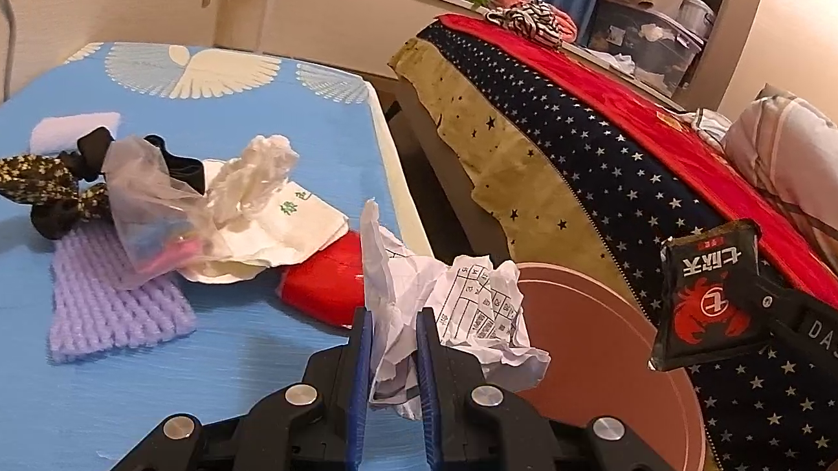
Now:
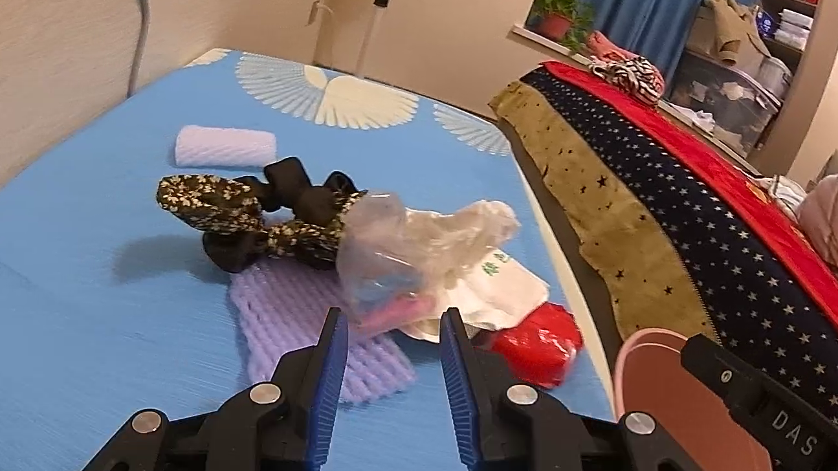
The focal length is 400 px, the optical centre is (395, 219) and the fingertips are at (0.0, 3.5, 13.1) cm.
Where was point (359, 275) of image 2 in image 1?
[122, 221]
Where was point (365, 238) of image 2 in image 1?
[118, 183]
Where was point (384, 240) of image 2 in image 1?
[137, 183]
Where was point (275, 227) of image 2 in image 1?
[83, 192]
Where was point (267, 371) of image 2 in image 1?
[62, 322]
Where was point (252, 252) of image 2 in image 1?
[63, 218]
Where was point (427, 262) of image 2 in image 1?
[204, 204]
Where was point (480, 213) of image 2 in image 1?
[256, 149]
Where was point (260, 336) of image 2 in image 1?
[63, 292]
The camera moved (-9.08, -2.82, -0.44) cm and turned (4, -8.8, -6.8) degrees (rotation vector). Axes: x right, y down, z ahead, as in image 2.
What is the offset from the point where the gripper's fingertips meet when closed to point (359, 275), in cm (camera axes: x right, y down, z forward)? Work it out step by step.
Match in image 1: (122, 221)
Lens distortion: too large to triangulate
Depth by eye ≈ 18.7 cm
Right of the camera = (x - centre x) · depth / focal length = (359 - 395) · 18.7 / 400 = -1.7 cm
Down from the camera = (y - centre y) · depth / focal length = (275 - 219) · 18.7 / 400 = 2.6 cm
From the fingertips = (right, down, depth) - fingertips = (-1.7, 2.6, 18.7) - (0.0, 3.5, 13.1) = (-1.7, -0.9, 5.6) cm
Between the fingers? no
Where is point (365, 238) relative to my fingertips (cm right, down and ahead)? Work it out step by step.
Match in image 1: (118, 183)
Lens distortion: too large to triangulate
Depth by eye ≈ 17.8 cm
Right of the camera = (x - centre x) · depth / focal length = (365 - 395) · 17.8 / 400 = -1.3 cm
Down from the camera = (y - centre y) · depth / focal length = (238 - 219) · 17.8 / 400 = 0.8 cm
From the fingertips = (right, down, depth) - fingertips = (-1.3, 0.8, 17.8) - (0.0, 3.5, 13.1) = (-1.3, -2.7, 4.7) cm
Between the fingers? no
